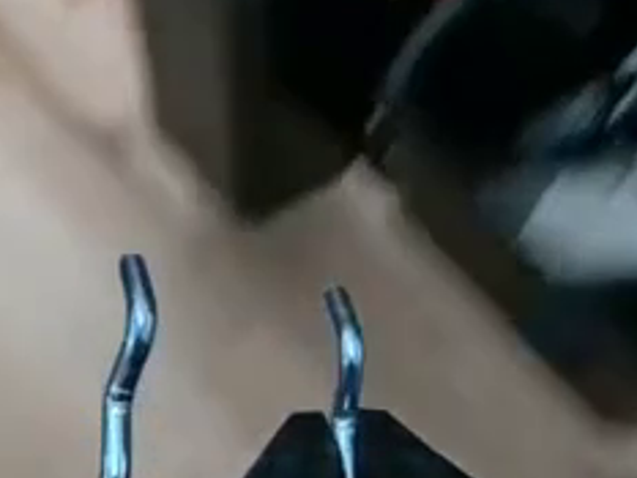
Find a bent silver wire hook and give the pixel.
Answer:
(121,411)

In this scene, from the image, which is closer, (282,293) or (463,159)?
(463,159)

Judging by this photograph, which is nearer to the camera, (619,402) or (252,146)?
(619,402)

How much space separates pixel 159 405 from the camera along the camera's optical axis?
0.39 metres

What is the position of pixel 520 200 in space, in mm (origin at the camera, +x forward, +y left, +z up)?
(197, -44, 8)

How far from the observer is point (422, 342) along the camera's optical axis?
415 mm

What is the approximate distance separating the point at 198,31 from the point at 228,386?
0.522 feet

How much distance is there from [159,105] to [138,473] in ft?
0.53

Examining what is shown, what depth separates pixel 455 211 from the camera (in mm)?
192

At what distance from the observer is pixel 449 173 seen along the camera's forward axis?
0.611 ft

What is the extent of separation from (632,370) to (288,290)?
10.41 inches

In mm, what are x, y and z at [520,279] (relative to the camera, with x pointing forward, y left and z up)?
(186, -42, -9)

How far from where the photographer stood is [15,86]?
1.635 feet

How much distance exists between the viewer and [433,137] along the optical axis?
0.616 ft

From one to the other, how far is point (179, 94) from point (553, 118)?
0.629ft

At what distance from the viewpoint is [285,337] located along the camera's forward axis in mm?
412

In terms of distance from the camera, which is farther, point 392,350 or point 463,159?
point 392,350

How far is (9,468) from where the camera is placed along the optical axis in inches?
14.29
